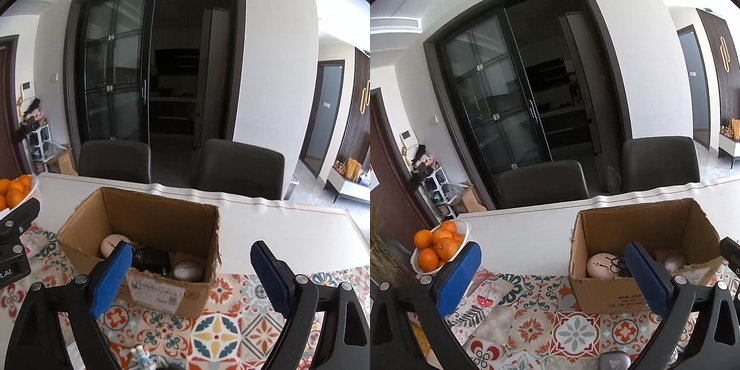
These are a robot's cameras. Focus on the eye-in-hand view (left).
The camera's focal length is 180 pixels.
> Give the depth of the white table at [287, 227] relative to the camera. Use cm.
45.0cm or so.
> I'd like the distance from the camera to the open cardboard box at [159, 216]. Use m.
The open cardboard box at [159, 216] sits about 0.321m away.
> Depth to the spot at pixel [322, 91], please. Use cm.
Somewhere near 230.0cm.
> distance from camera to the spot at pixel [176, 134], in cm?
The camera is 327.9cm from the spot at pixel [176, 134].
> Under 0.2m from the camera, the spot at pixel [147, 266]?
No.
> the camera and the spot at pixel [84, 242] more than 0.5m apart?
No.
